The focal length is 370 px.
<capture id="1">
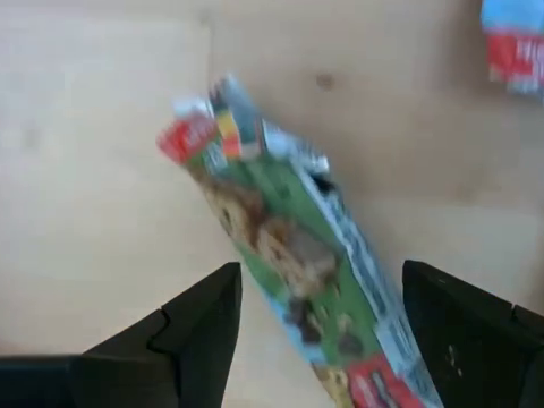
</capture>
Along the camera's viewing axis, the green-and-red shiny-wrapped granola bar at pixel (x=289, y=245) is 117 mm out.
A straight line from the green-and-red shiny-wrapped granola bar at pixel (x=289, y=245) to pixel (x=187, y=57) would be 73 mm long.
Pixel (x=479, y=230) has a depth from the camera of 123 mm.
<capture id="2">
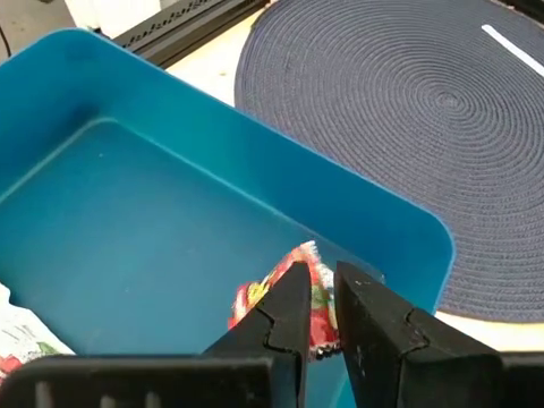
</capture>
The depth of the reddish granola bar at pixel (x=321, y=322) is 97 mm.
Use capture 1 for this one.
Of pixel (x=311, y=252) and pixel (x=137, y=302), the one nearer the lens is pixel (x=311, y=252).
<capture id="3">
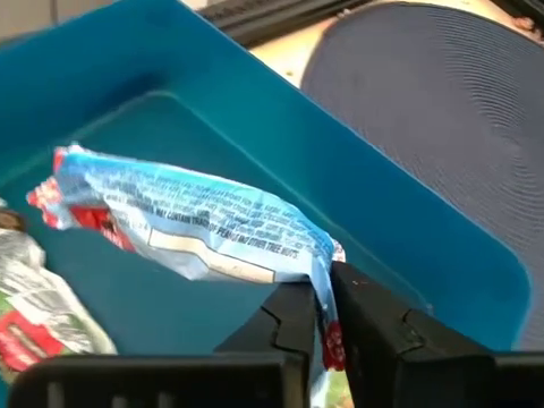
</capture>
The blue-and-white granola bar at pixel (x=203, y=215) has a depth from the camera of 98 mm.
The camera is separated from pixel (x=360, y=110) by 292 mm.
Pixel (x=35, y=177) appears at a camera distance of 214 mm.
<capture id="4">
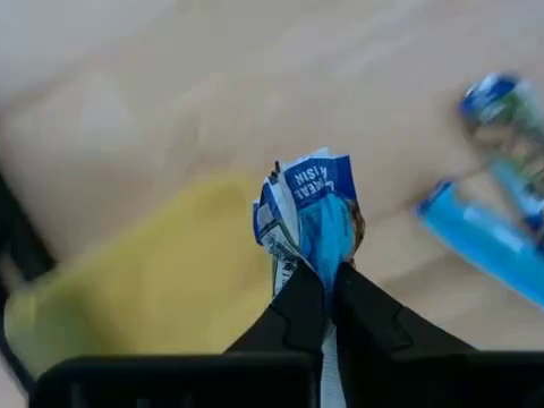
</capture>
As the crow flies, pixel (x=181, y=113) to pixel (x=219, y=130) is 32 mm.
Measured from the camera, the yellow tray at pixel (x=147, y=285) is 311 mm away.
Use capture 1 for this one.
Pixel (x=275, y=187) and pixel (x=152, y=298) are 82 mm apart.
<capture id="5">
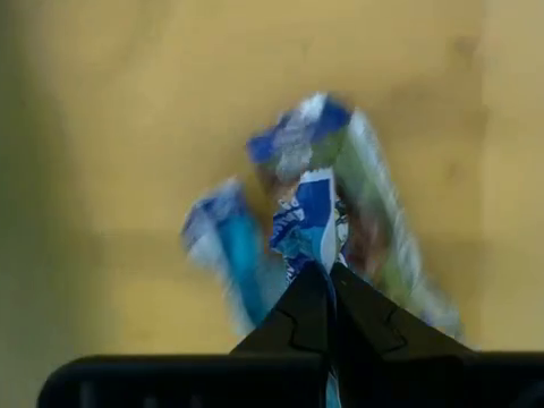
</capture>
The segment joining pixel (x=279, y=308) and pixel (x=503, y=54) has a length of 119 mm.
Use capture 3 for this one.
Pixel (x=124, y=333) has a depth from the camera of 182 mm.
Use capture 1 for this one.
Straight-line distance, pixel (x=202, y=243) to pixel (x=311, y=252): 49 mm.
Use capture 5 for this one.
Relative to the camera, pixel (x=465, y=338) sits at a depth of 151 mm.
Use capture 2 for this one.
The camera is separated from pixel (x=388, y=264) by 217 mm.
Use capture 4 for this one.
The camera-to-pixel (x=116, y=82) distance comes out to 290 mm.
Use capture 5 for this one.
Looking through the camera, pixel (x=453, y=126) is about 132 mm away.
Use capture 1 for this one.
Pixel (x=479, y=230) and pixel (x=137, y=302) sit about 138 mm from each other.
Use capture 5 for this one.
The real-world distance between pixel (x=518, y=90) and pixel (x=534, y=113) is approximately 10 mm.
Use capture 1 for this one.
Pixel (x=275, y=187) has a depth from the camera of 113 mm.
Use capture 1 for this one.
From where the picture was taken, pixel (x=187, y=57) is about 127 mm away.
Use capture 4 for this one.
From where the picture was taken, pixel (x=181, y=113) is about 284 mm away.
